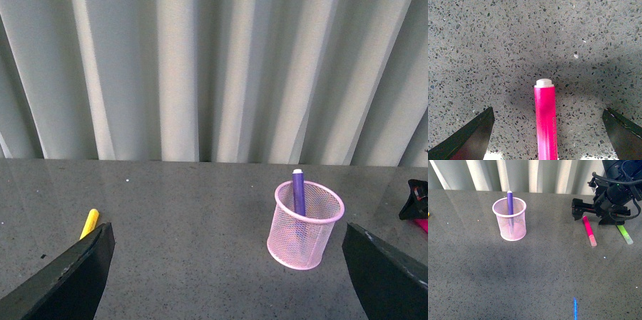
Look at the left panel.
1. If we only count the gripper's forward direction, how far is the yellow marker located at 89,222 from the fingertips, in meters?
0.278 meters.
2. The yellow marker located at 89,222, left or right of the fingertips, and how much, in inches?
Something like 7.3 inches left.
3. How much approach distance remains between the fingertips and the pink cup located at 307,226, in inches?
7.7 inches or so.
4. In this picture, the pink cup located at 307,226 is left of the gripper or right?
Looks like right.
